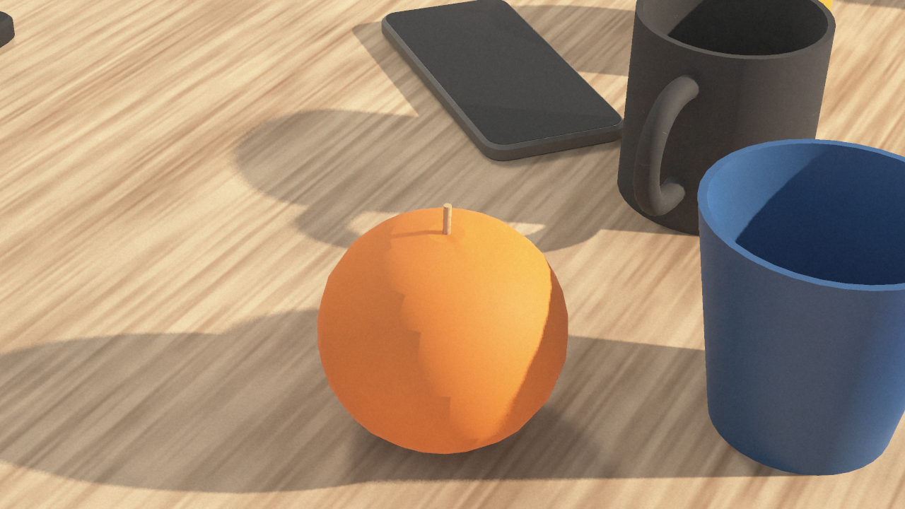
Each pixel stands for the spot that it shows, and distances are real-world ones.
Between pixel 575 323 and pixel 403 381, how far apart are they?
0.12 m

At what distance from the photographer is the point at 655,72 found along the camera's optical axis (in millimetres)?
623

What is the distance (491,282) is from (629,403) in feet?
0.30

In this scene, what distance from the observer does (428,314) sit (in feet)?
1.59

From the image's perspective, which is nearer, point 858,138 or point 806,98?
point 806,98

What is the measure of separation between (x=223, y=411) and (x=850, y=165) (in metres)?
0.23

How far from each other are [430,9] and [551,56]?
7.5cm

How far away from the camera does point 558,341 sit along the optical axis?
506 mm

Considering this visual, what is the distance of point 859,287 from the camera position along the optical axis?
18.56 inches

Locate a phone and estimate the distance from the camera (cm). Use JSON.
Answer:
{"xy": [501, 80], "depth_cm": 73.4}

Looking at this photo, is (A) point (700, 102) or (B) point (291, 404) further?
(A) point (700, 102)

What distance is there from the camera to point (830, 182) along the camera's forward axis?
54.7cm

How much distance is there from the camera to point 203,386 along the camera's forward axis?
0.56 meters

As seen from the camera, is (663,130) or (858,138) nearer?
(663,130)

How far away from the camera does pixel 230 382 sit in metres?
0.56

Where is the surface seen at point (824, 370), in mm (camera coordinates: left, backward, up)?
(-114, -494, -36)

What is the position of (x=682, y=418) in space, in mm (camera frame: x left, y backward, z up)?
(-79, -550, -56)

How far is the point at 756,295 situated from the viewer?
48.8 centimetres
